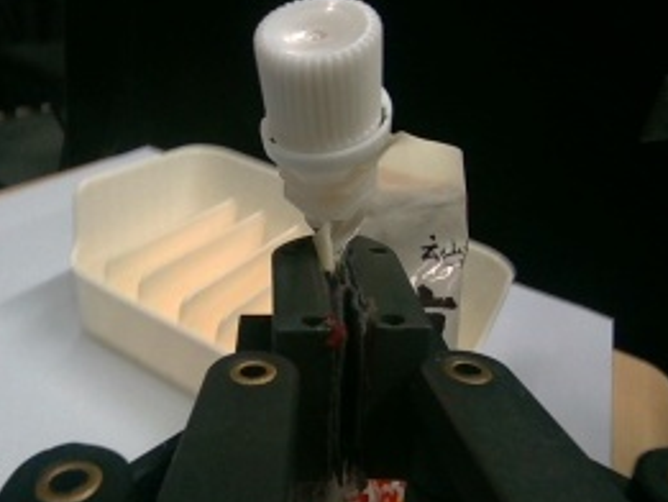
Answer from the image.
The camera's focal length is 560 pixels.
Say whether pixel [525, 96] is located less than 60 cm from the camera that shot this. no
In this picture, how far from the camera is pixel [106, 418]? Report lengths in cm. approximately 28.0 cm
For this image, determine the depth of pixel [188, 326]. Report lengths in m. approximately 0.284 m
